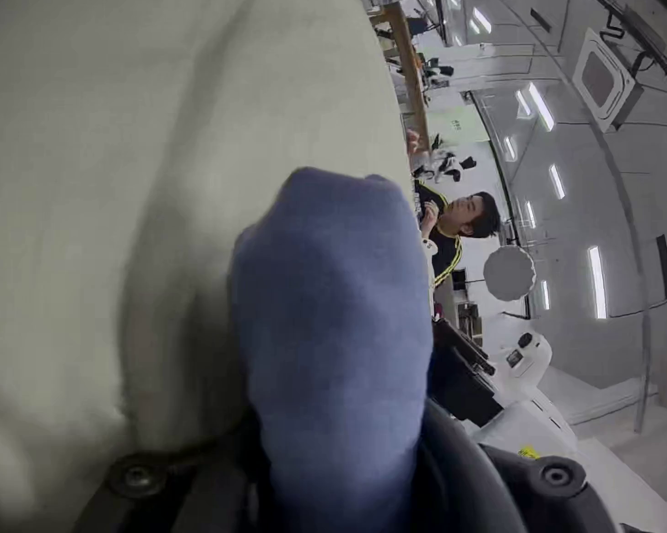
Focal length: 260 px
The depth at the point at <478, 120> is fourteen feet.
The depth at the point at <491, 67> is fifteen feet.
The point at <491, 67> and the point at <474, 376> are twenty-six feet apart.
Weighing the point at <474, 110> against the point at <399, 76> for camera distance, the nearer is the point at <399, 76>.
The range from the camera to the point at <437, 291> is twelve feet.
From the point at <474, 110> to the point at <409, 69> it is fifteen feet.
